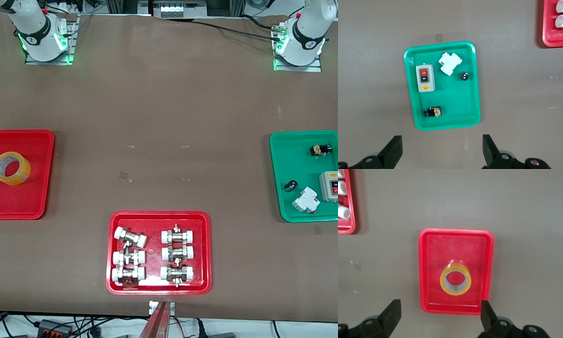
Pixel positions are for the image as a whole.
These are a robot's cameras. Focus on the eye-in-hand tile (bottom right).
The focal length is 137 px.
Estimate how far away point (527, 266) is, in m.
0.510
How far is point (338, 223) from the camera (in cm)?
50.0
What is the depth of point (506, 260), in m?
0.508
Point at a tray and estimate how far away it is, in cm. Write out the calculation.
Pixel: (432, 250)
Edges: (453, 314), (456, 229)
Span in the image = sqrt((456 - 453)**2 + (314 - 229)**2) = 85 px
True span ~ 32.9 cm
Distance from the camera = focal length * true span / span in the image = 137 * 32.9 / 85 = 53.0 cm
